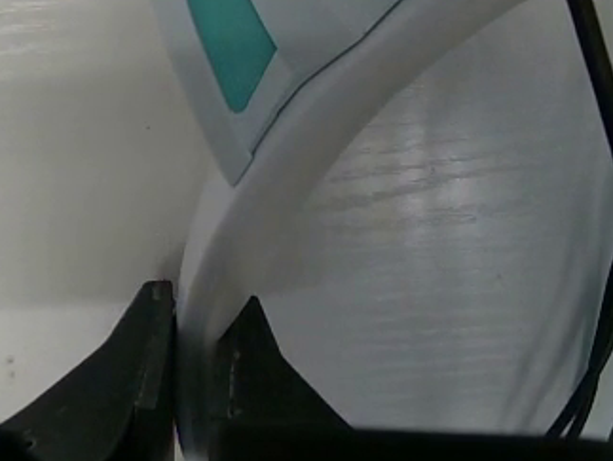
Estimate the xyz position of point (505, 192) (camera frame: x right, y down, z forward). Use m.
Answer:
(0.040, -0.008, 0.155)

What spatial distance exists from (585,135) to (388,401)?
0.239 ft

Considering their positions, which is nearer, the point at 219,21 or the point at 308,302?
the point at 219,21

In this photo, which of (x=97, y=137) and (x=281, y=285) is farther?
(x=281, y=285)

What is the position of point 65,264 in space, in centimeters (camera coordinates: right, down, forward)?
(-4.8, 0.7, 14.4)

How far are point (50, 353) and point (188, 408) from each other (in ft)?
0.156

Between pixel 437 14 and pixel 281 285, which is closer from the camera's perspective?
pixel 437 14

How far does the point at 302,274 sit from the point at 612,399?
0.087 m

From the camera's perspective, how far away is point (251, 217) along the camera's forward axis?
0.349ft

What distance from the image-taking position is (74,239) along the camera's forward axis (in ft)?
0.467

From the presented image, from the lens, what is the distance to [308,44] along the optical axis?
0.096 m

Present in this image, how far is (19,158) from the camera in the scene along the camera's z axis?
133 mm

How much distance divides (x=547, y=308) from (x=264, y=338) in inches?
3.32

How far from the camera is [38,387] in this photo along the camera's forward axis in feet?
0.515

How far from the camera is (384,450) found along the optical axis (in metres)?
0.034

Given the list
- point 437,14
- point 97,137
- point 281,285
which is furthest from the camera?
point 281,285

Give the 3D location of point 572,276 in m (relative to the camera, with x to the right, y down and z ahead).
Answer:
(0.057, 0.010, 0.169)

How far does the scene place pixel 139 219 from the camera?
5.63 inches

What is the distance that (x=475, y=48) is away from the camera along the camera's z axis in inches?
5.49

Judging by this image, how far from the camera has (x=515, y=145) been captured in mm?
151

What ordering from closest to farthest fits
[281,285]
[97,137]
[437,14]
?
[437,14] → [97,137] → [281,285]

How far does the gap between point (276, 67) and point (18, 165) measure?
0.062m

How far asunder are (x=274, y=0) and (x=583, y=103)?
0.080 meters
